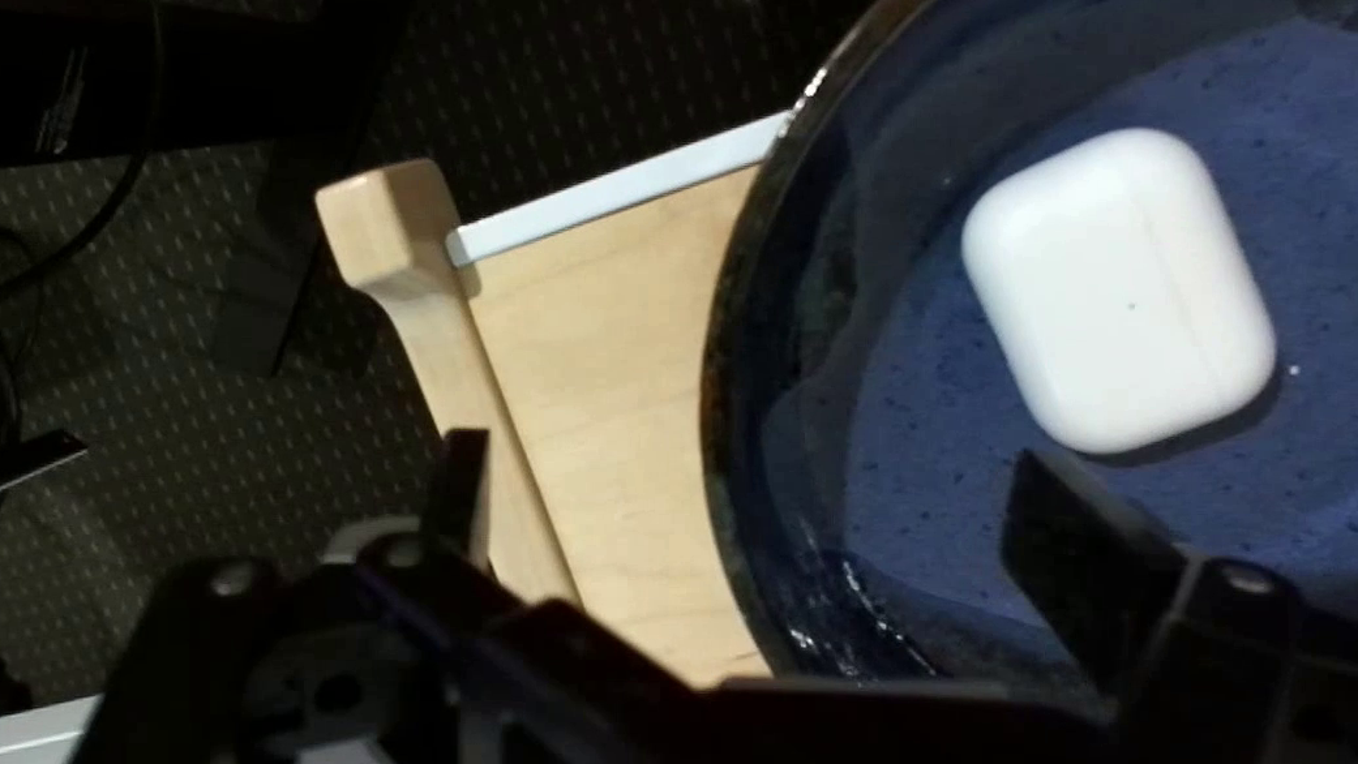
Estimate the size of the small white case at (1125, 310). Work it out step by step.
Actual size: about 6.4 cm
Edges: (1058, 152), (1179, 435)
Size in pixels = sqrt((1179 - 1058)^2 + (435 - 152)^2) = 308 px
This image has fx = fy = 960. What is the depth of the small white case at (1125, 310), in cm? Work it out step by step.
Distance = focal length * actual size / size in pixels = 960 * 6.4 / 308 = 19.9 cm
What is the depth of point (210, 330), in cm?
105.3
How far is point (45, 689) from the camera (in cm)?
123.9
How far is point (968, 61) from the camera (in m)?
0.171
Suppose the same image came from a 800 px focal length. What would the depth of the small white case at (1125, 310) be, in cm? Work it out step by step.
Distance = focal length * actual size / size in pixels = 800 * 6.4 / 308 = 16.6 cm
